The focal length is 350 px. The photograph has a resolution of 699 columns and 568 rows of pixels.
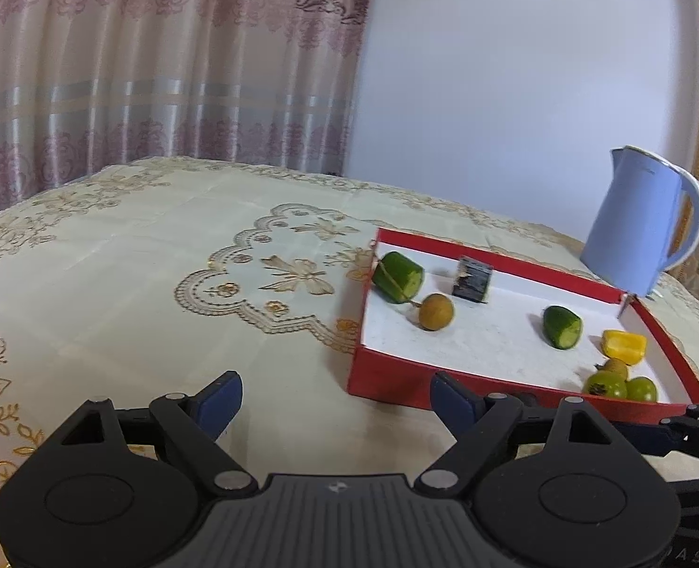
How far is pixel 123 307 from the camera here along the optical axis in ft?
0.697

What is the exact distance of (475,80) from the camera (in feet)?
3.348

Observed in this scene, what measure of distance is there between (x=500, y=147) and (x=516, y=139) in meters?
0.066

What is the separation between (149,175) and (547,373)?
0.620m

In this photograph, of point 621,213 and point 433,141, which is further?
point 433,141

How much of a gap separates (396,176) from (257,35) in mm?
729

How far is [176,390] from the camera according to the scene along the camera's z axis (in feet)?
0.535

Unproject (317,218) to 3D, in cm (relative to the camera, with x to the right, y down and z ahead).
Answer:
(-3.9, -8.2, 43.2)

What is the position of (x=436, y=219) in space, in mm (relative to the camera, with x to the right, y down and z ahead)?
(133, -99, 524)

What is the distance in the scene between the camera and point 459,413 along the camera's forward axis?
0.105 m

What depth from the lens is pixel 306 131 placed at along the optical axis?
47.58 inches

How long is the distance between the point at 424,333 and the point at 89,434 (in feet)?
0.715

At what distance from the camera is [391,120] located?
122.7 centimetres

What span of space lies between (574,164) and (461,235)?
0.831m

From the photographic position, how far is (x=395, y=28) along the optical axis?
1067mm

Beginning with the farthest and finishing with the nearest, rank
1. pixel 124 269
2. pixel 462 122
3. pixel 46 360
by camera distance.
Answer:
pixel 462 122
pixel 124 269
pixel 46 360

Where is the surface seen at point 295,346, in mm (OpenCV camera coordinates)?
(-34, 39, 216)

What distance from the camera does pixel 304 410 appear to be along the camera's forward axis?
0.171m

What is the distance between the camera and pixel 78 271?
23.6cm

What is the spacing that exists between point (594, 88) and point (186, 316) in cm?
124.5

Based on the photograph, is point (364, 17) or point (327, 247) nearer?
point (327, 247)

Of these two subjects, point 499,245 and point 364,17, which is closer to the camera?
point 499,245

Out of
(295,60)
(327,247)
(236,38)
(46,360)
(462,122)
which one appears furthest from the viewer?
(462,122)
